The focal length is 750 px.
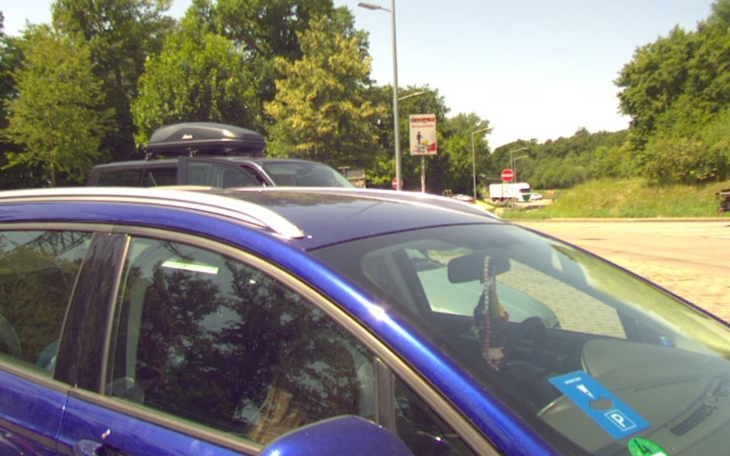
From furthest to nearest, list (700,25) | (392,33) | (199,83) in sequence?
1. (700,25)
2. (199,83)
3. (392,33)

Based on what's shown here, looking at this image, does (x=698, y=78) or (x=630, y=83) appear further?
(x=630, y=83)

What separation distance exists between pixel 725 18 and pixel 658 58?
5763mm

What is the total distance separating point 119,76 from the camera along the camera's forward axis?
4479 centimetres

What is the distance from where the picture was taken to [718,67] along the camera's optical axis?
48.1m

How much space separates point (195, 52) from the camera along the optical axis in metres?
36.1

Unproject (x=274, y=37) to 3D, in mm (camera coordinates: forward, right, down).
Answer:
(70313, -8696, -17729)

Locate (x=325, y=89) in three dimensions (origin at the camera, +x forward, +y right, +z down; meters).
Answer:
(24.16, -1.33, -4.37)

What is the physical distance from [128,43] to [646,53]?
33311mm

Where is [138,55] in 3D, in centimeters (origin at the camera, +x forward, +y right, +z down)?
(4820, -1515, -1119)

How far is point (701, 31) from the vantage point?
51.5m

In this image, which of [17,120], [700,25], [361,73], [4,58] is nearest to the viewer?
[361,73]

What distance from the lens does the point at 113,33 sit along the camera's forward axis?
46026 mm

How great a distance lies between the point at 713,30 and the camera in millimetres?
51471

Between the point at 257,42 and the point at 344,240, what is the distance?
7734 centimetres

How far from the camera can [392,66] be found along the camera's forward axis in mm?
27147

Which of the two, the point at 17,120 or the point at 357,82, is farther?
the point at 17,120

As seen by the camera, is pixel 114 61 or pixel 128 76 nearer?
pixel 128 76

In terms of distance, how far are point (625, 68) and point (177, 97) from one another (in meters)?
31.5

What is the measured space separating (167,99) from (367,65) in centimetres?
1333

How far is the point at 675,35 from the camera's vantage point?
164 ft

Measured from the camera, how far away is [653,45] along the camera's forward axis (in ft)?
170

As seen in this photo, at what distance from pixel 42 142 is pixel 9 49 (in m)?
12.1
